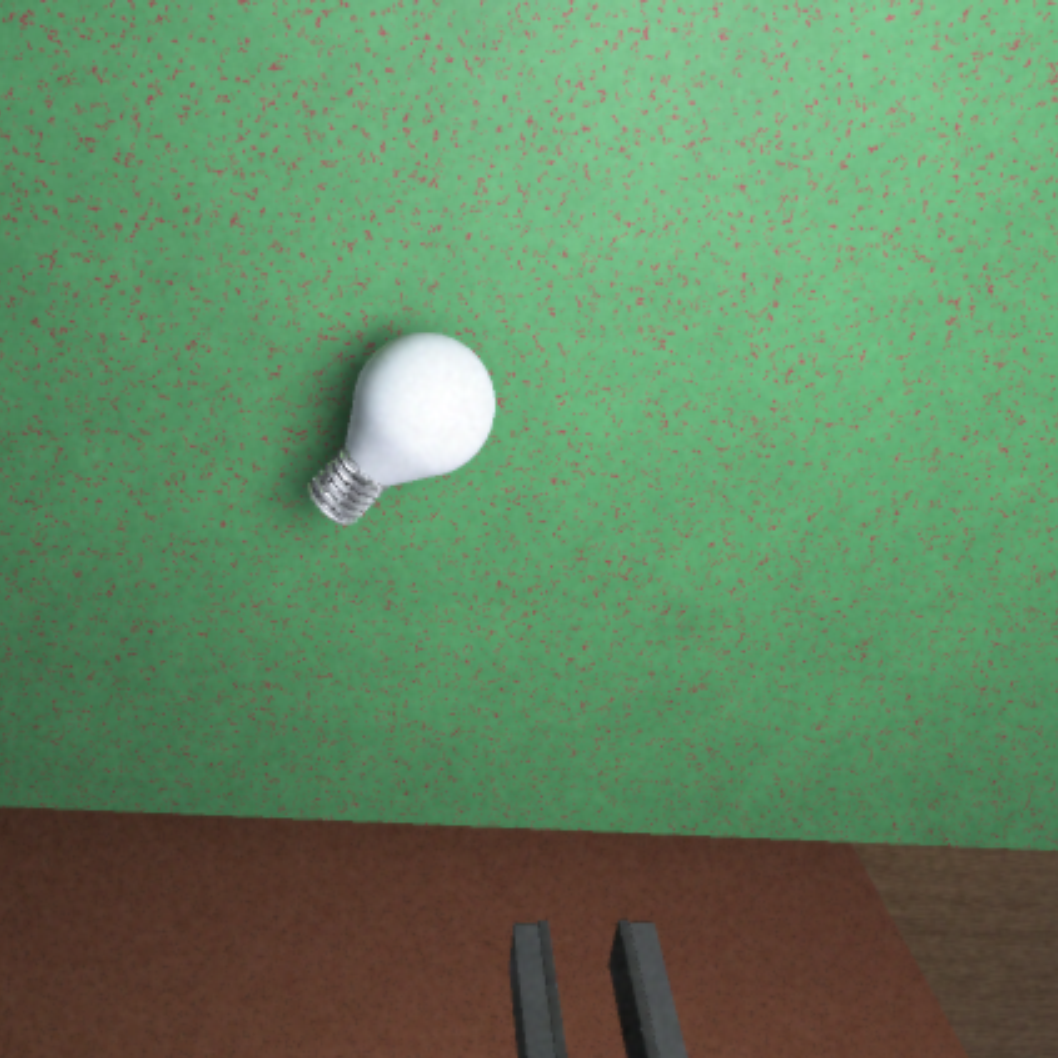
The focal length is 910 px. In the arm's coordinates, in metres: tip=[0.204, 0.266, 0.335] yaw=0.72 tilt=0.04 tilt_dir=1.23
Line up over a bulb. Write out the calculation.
Bulb: pixel (406, 421)
Going straight down, the gripper lands at: (439, 295)
Offset right in the picture ≈ -0.016 m
Offset up in the picture ≈ -0.030 m
Picture right, in the arm's axes = (cos(yaw), sin(yaw)) = (cos(0.72), sin(0.72)) = (0.752, 0.659)
Picture up, in the arm's axes = (-sin(yaw), cos(yaw)) = (-0.659, 0.752)
Move = offset right · picture right + offset up · picture up = -0.016 · (0.752, 0.659) + (-0.030) · (-0.659, 0.752) = (0.008, -0.033) m
Target = tip + move = (0.204, 0.266) + (0.008, -0.033) = (0.212, 0.233) m
Length of the move = √(0.008² + (-0.033)²) = 0.034 m
Already lined up (within 0.02 m)? 0.034 ≥ 0.02, so no
